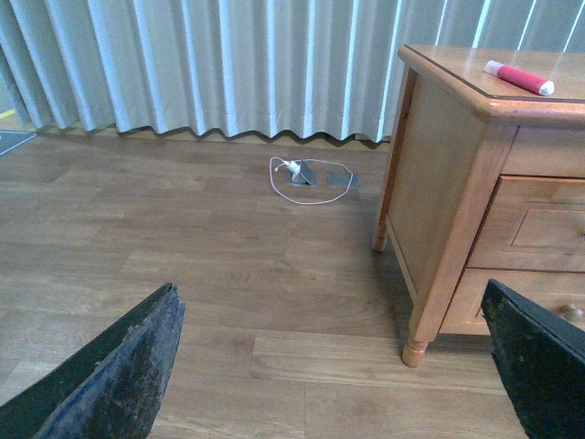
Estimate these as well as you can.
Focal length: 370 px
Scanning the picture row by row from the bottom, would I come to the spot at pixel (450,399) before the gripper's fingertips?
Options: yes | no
yes

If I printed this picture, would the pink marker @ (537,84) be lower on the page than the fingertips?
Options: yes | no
no

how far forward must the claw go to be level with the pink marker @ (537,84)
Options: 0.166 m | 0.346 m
0.346 m

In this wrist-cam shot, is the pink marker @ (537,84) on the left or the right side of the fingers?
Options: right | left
right

